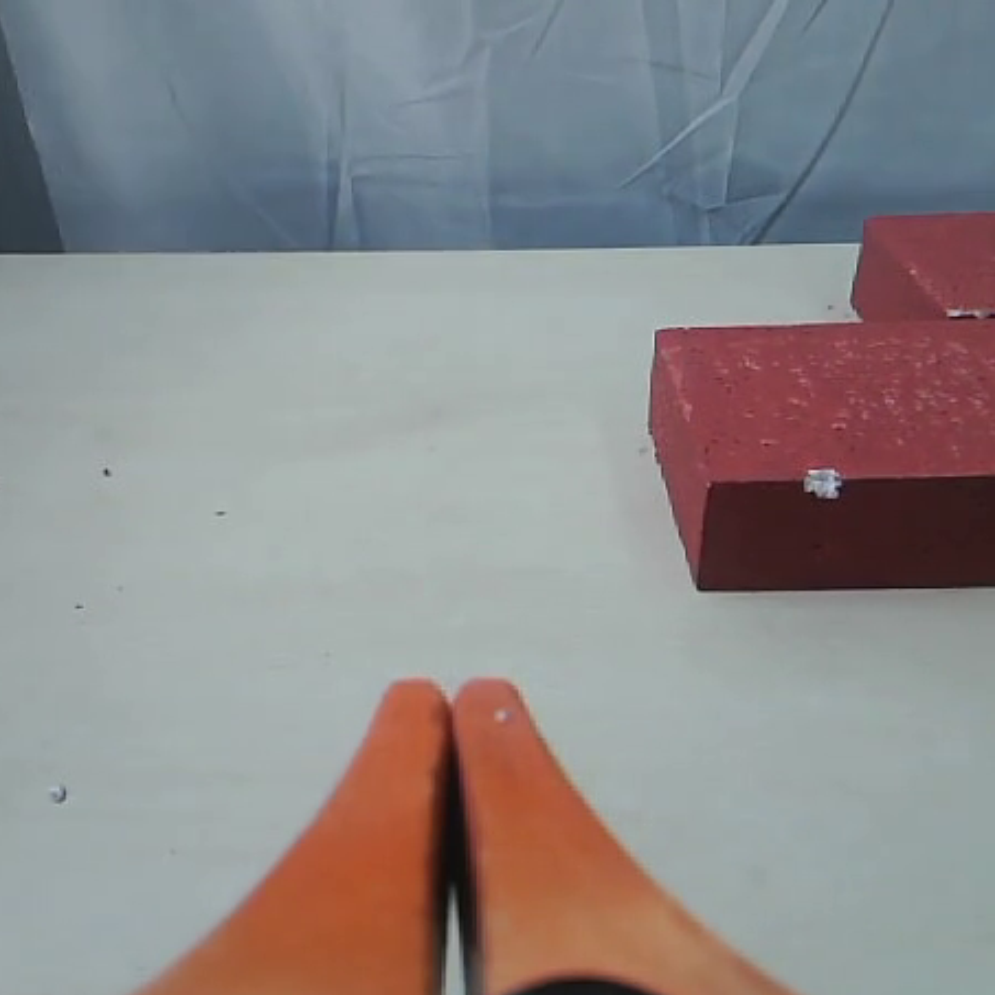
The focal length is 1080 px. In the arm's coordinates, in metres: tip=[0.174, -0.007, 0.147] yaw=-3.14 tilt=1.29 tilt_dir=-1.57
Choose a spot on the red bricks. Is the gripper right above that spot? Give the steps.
Red bricks: pixel (879, 405)
Where the gripper would land: below the image
Offset right in the image ≈ 0.165 m
Offset up in the image ≈ 0.269 m
Image right, in the arm's axes = (cos(yaw), sin(yaw)) = (cos(-3.14), sin(-3.14)) = (-1.000, -0.002)
Image up, in the arm's axes = (-sin(yaw), cos(yaw)) = (0.002, -1.000)
Move = offset right × image right + offset up × image up = 0.165 × (-1.000, -0.002) + 0.269 × (0.002, -1.000) = (-0.164, -0.269) m
Goal = tip + move = (0.174, -0.007) + (-0.164, -0.269) = (0.010, -0.276) m
Length of the move = √((-0.164)² + (-0.269)²) = 0.315 m
Lined up (within 0.02 m)? 0.315 ≥ 0.02, so no
